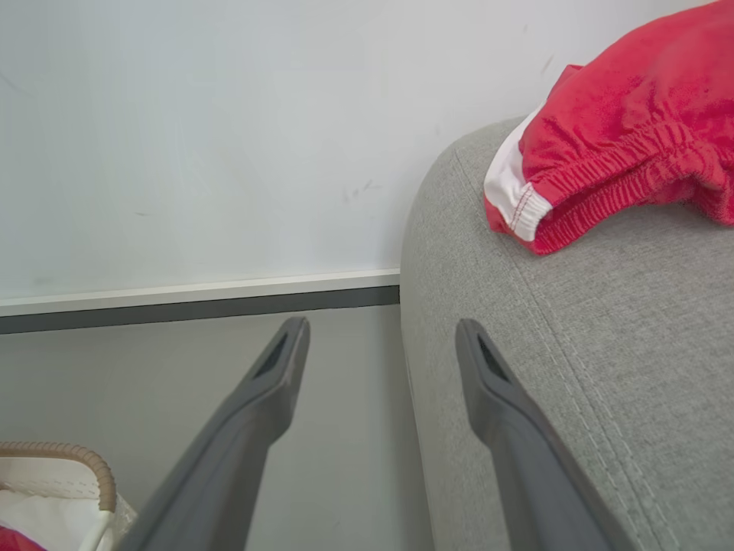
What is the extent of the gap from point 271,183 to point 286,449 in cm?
32.9

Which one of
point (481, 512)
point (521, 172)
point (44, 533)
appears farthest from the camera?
point (44, 533)

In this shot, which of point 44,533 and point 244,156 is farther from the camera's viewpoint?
point 244,156

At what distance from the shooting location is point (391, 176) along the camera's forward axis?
49.0cm

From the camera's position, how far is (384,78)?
1.377ft

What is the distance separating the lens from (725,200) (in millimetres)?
140

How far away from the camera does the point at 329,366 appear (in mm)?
532

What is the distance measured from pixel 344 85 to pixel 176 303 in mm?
411

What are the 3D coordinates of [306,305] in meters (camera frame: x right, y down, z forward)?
(-0.098, 0.049, 0.610)

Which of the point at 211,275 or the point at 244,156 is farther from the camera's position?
the point at 211,275

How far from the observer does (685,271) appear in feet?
0.459

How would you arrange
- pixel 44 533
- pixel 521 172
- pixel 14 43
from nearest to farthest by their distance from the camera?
pixel 521 172, pixel 44 533, pixel 14 43

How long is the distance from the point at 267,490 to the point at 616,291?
407 millimetres

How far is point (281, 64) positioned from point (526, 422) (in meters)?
0.437

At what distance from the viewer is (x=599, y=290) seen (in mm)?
150

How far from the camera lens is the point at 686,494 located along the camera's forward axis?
0.093 meters

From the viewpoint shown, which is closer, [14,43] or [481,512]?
[481,512]

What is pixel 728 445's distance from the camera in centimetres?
9.5

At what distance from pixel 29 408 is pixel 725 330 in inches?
27.99

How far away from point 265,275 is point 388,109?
29.5 cm

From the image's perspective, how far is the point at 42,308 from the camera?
0.575 metres

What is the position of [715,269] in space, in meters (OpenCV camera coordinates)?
(0.137, -0.003, 0.136)

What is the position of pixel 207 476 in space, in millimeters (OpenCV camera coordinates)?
(-27, 34, 61)
